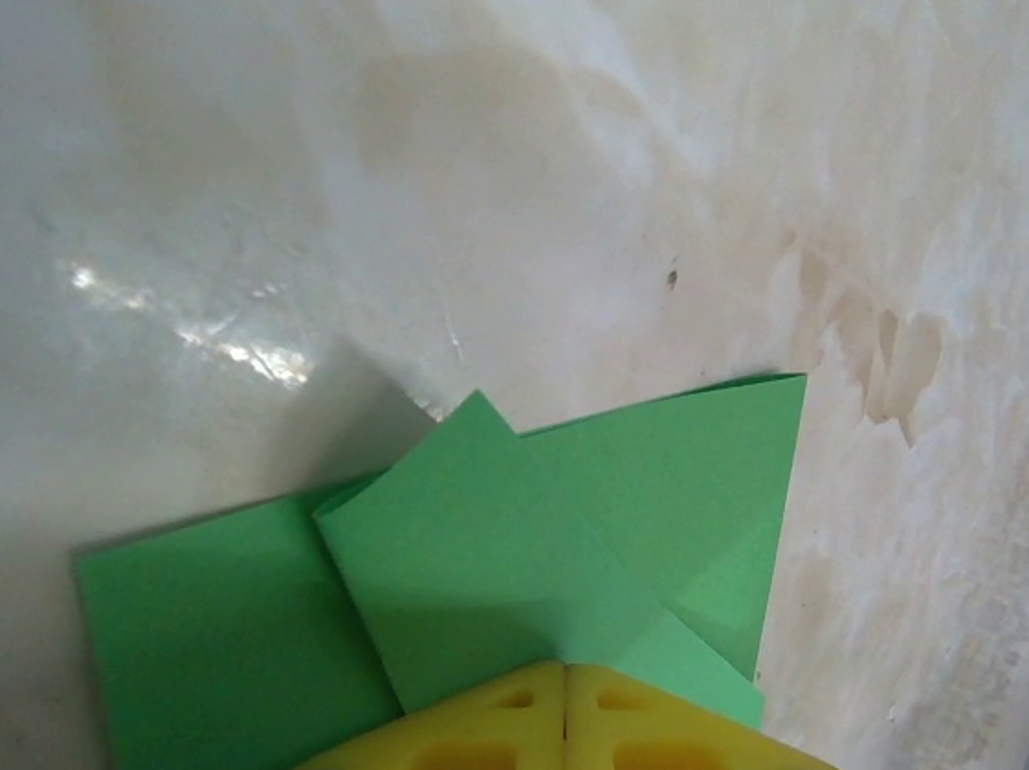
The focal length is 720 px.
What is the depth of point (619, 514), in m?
0.092
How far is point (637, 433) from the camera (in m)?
0.091
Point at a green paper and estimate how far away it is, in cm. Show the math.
Pixel: (233, 655)
Endpoints: (109, 723), (371, 645)
Apparent span = sqrt((371 - 109)^2 + (723 - 645)^2) = 273 px
True span: about 2.2 cm
Depth = focal length * true span / apparent span = 720 * 2.2 / 273 = 5.8 cm
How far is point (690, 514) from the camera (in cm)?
10.4
